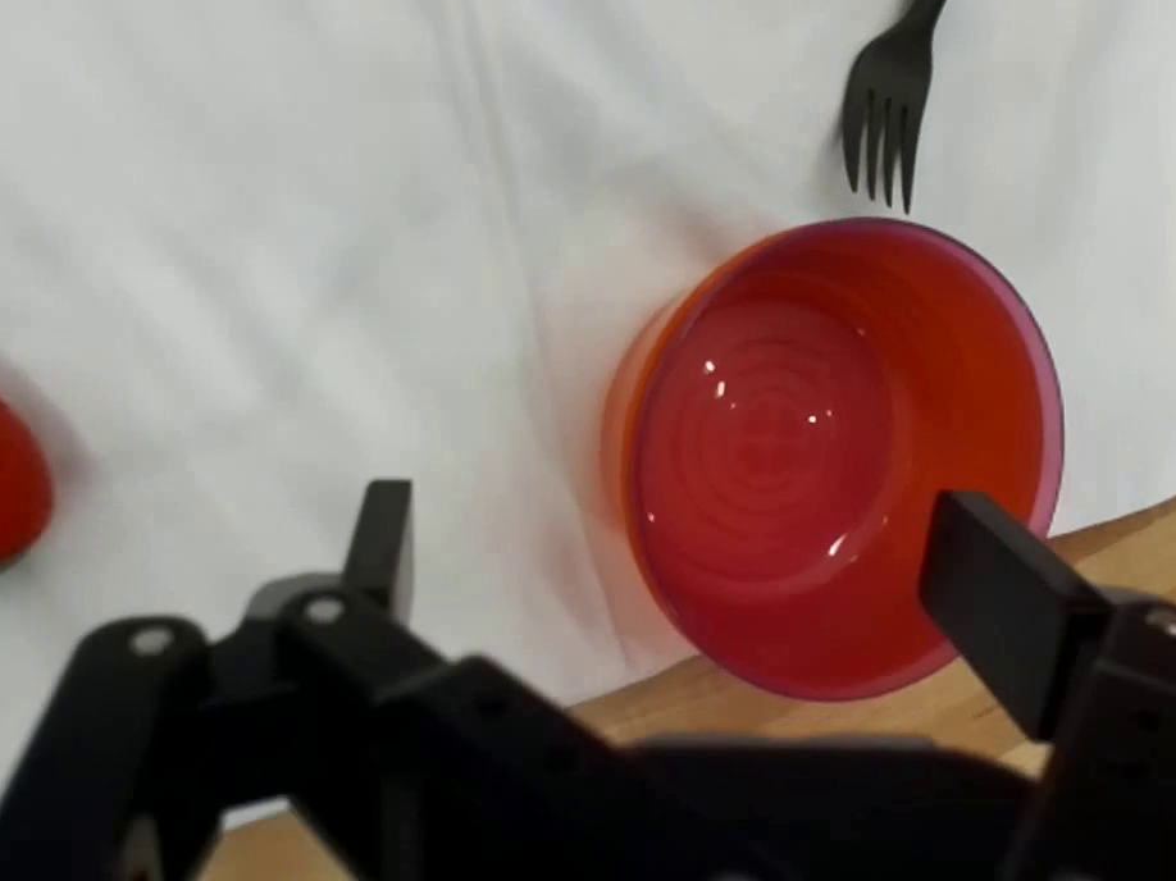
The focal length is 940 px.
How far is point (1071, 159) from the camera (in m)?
0.30
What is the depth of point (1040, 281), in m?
0.30
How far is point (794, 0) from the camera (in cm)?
26.6
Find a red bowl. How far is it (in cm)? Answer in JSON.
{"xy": [846, 389], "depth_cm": 28.5}
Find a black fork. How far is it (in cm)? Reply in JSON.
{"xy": [887, 91], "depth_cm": 27.4}
